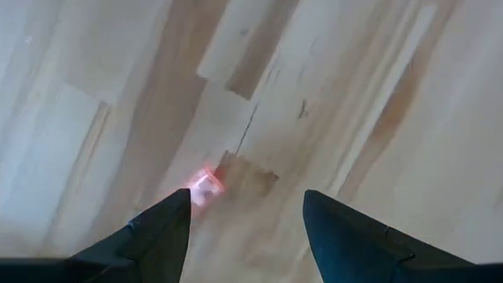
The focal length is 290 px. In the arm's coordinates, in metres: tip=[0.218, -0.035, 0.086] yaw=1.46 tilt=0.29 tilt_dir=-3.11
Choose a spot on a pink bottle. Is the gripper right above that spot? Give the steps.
Pink bottle: pixel (203, 184)
Going straight down, the gripper lands at: (246, 168)
Error right in the image ≈ -0.034 m
Error up in the image ≈ -0.013 m
Image right, in the arm's axes = (cos(yaw), sin(yaw)) = (cos(1.46), sin(1.46)) = (0.111, 0.994)
Image up, in the arm's axes = (-sin(yaw), cos(yaw)) = (-0.994, 0.111)
Move = error right × image right + error up × image up = -0.034 × (0.111, 0.994) + (-0.013) × (-0.994, 0.111) = (0.009, -0.035) m
New position = tip + move = (0.218, -0.035) + (0.009, -0.035) = (0.227, -0.070) m
Length of the move = √(0.009² + (-0.035)²) = 0.036 m
Lined up (within 0.02 m)? 0.036 ≥ 0.02, so no
